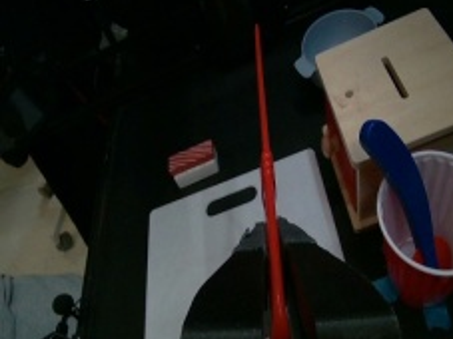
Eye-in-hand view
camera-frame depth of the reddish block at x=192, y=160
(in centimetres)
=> 48.8 cm
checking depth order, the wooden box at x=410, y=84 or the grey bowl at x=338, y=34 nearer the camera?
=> the wooden box
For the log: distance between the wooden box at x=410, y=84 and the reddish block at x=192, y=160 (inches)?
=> 12.2 in
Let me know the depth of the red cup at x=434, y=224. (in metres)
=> 0.335 m
